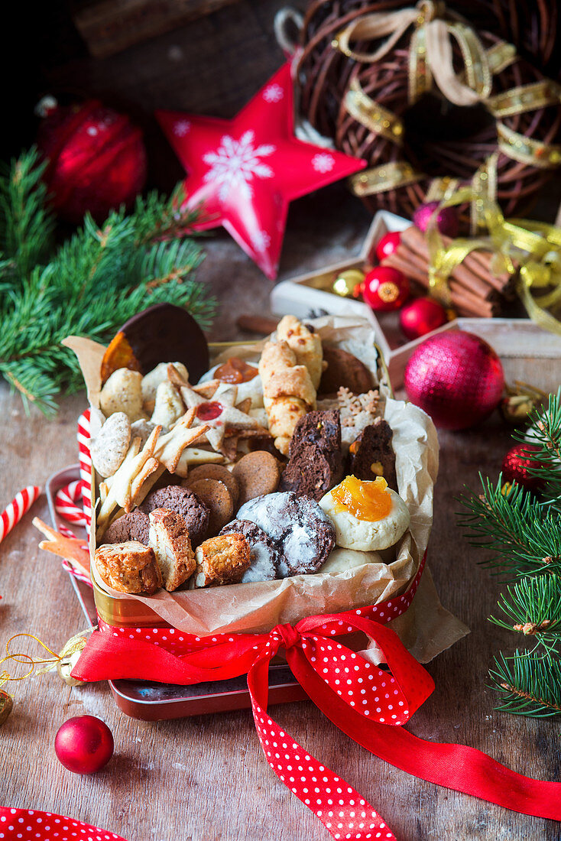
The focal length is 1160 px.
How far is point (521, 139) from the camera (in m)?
0.827
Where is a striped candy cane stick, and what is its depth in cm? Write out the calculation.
Position in the image: (85, 464)
Edges: (83, 412), (89, 533)
Span in pixels = √((89 − 83)² + (533 − 412)²) = 121 px
Real span ≈ 6.9 cm
Distance from the camera = focal length × real span ÷ span in pixels = 1160 × 6.9 ÷ 121 = 66.1 cm
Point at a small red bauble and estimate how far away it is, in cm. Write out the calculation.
Position in the image: (91, 160)
Edges: (76, 105), (106, 218)
Span in pixels = √((106 − 76)² + (218 − 105)²) = 117 px
Real span ≈ 8.9 cm
Distance from the camera = focal length × real span ÷ span in pixels = 1160 × 8.9 ÷ 117 = 88.2 cm
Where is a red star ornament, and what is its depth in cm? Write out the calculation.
Position in the image: (251, 167)
Edges: (215, 117), (277, 270)
Span in pixels = √((277 − 215)² + (270 − 117)²) = 165 px
Real span ≈ 12.7 cm
Distance from the camera = focal length × real span ÷ span in pixels = 1160 × 12.7 ÷ 165 = 89.3 cm
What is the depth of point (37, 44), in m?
0.909
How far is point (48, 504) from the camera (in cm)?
72.8
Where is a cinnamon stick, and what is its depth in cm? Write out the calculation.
Position in the image: (455, 288)
Edges: (385, 258), (495, 314)
Span in pixels = √((495 − 385)² + (314 − 258)²) = 123 px
Real span ≈ 8.8 cm
Distance from the camera = focal length × real span ÷ span in pixels = 1160 × 8.8 ÷ 123 = 83.0 cm
